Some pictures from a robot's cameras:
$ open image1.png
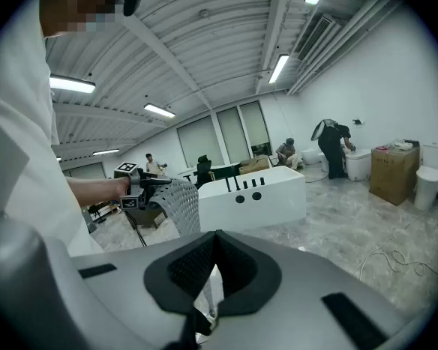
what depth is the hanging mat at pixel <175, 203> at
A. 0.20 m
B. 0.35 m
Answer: B
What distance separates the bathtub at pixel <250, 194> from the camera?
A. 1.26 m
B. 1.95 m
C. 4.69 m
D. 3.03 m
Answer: A
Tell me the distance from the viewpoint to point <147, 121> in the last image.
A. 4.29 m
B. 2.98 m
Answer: B
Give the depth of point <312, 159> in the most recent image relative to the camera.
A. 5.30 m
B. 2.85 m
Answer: B
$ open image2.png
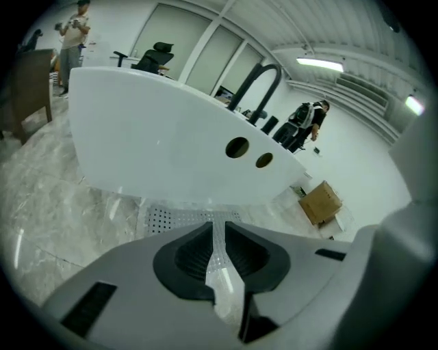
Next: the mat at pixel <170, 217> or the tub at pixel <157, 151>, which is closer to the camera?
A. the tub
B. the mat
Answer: A
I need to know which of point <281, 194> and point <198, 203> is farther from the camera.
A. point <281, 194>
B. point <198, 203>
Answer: A
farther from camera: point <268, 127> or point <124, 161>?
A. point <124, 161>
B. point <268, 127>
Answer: B
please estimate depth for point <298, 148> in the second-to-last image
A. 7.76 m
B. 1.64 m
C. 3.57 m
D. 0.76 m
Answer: C
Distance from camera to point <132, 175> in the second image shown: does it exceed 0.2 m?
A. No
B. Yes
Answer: B
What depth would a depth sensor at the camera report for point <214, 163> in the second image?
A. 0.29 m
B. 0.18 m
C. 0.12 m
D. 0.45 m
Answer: D
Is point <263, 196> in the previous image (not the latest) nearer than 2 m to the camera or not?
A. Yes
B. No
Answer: A
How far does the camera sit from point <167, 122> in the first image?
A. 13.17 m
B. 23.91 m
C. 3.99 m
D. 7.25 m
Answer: C
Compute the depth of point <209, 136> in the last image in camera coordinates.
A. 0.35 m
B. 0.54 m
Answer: A
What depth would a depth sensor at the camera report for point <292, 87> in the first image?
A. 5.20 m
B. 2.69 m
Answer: B
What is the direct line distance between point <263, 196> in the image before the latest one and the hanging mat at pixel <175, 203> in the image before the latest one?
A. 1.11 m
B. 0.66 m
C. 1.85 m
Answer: A
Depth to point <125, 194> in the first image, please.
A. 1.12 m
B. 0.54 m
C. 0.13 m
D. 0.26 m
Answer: D
